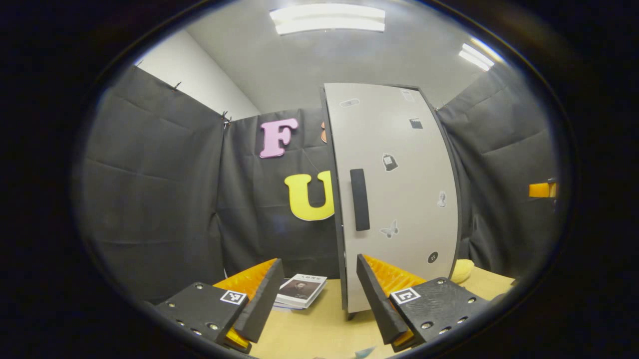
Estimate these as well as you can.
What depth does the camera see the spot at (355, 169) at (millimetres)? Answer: Roughly 396 millimetres.
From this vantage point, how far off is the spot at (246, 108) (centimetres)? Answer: Roughly 214 centimetres.
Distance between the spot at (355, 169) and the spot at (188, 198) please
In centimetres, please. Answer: Roughly 94 centimetres.
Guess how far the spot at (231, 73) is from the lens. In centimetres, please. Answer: Roughly 153 centimetres.
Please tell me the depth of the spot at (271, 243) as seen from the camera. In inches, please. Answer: Roughly 36 inches.
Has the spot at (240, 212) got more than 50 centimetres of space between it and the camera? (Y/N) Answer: Y.
